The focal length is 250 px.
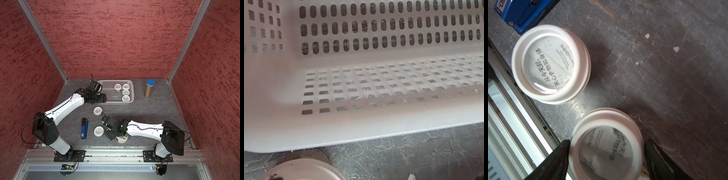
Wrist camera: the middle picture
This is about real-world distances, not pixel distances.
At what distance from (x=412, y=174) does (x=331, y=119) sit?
0.509 feet

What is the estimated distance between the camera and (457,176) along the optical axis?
0.280 m

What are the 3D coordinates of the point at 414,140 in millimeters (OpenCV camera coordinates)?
(53, 47, 267)

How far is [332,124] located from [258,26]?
0.088m

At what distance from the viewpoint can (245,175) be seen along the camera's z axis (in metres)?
0.246

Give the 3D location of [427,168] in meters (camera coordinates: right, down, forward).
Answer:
(0.067, 0.074, 0.273)

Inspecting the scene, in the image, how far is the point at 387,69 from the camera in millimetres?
224

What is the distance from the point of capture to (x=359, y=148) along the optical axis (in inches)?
10.19

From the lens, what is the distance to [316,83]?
0.651 ft

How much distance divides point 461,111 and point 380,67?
0.095 meters

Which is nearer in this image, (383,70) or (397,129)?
(397,129)

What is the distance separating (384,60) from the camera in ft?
0.802

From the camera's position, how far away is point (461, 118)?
156mm

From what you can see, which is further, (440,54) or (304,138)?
(440,54)

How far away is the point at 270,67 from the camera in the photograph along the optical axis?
191 millimetres

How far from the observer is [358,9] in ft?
0.772

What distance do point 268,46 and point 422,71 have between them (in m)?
0.125

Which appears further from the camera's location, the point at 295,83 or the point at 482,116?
the point at 295,83

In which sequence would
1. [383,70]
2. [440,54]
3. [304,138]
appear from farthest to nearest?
[440,54] → [383,70] → [304,138]

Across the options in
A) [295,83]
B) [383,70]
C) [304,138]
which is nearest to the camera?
[304,138]

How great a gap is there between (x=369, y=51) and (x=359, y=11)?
3.7 centimetres

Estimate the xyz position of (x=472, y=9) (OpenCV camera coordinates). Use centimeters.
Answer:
(11.8, -8.2, 25.4)

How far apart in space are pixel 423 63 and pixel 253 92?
14.5 cm
